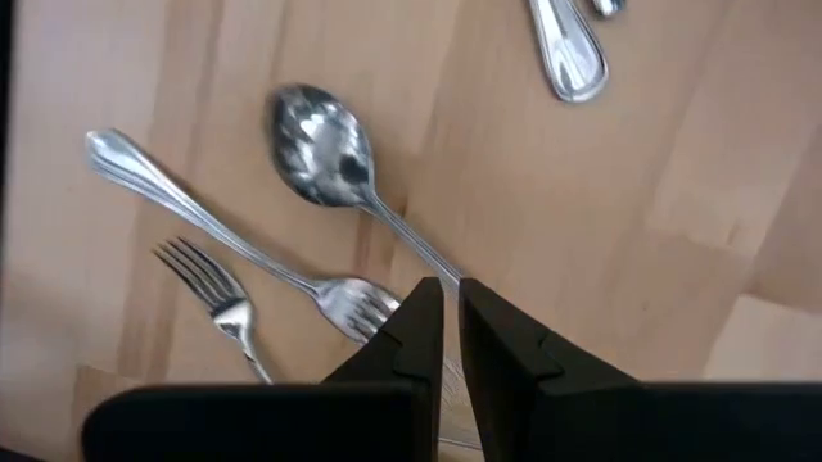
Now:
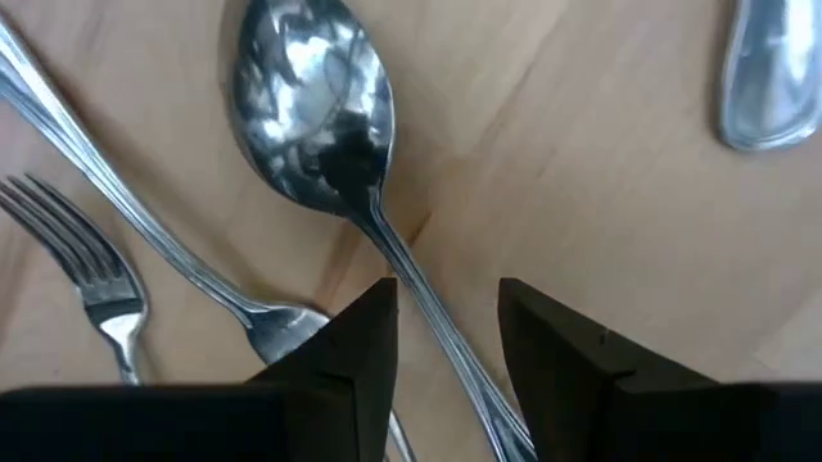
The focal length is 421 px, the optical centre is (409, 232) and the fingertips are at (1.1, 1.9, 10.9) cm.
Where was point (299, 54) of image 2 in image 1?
[309, 126]
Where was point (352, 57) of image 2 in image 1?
[338, 119]
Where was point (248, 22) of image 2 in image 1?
[278, 115]
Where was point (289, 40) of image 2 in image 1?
[301, 120]
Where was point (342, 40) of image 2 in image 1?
[330, 111]
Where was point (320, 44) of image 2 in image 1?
[319, 117]
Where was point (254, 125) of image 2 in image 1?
[296, 170]
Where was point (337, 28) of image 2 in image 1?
[326, 106]
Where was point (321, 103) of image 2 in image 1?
[328, 149]
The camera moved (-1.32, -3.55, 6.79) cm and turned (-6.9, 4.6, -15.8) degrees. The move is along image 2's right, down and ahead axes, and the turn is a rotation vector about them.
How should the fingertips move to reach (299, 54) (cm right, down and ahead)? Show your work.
Match in image 1: (309, 126)
Lens distortion: small, but the shift is too small to rely on once the turn is undone
Estimated depth ≈ 9.9 cm
Right of the camera = (x - centre x) · depth / focal length = (299 - 409) · 9.9 / 421 = -2.6 cm
Down from the camera = (y - centre y) · depth / focal length = (54 - 232) · 9.9 / 421 = -4.2 cm
From the fingertips = (right, down, depth) - fingertips = (-2.6, -4.2, 9.9) - (1.1, 1.9, 10.9) = (-3.7, -6.1, -1.0) cm
Between the fingers? no
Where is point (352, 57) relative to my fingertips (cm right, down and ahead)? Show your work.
Match in image 1: (338, 119)
Lens distortion: small, but the shift is too small to rely on once the turn is undone
Estimated depth ≈ 9.8 cm
Right of the camera = (x - centre x) · depth / focal length = (352 - 409) · 9.8 / 421 = -1.3 cm
Down from the camera = (y - centre y) · depth / focal length = (57 - 232) · 9.8 / 421 = -4.1 cm
From the fingertips = (right, down, depth) - fingertips = (-1.3, -4.1, 9.8) - (1.1, 1.9, 10.9) = (-2.4, -6.0, -1.1) cm
Between the fingers? no
